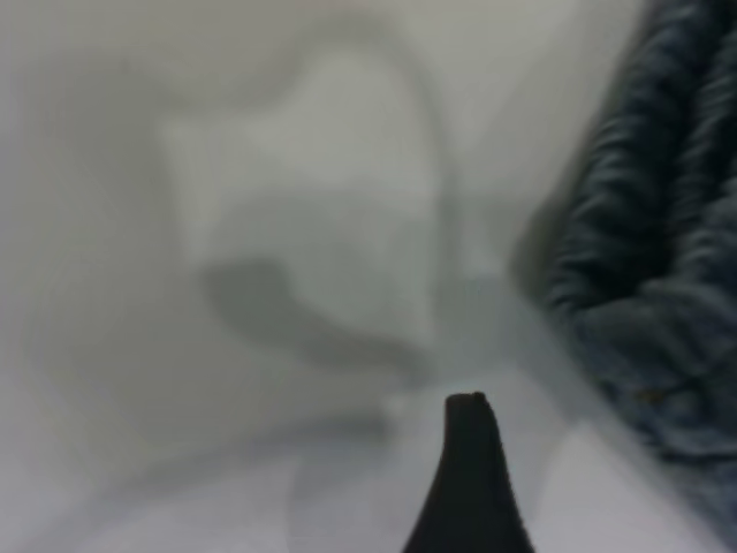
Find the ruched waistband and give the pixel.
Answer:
(645, 255)

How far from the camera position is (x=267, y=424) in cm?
13.0

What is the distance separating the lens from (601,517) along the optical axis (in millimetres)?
159

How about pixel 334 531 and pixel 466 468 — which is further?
pixel 334 531

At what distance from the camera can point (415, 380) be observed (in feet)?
0.46

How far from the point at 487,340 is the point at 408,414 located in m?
0.02

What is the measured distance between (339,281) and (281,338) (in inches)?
0.60

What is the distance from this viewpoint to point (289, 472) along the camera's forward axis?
13.2 centimetres

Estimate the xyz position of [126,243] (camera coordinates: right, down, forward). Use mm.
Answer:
(-42, -7, 119)

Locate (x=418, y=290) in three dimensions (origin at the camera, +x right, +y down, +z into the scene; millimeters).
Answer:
(8, 1, 141)

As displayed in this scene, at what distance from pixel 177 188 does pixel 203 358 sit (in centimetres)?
3.0

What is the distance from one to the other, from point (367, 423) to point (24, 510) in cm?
6.0

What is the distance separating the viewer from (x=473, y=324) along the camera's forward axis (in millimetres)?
146

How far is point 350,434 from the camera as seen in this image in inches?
5.36

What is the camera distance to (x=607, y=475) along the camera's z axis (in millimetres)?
159

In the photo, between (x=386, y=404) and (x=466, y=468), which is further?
(x=386, y=404)

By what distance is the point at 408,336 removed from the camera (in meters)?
0.14
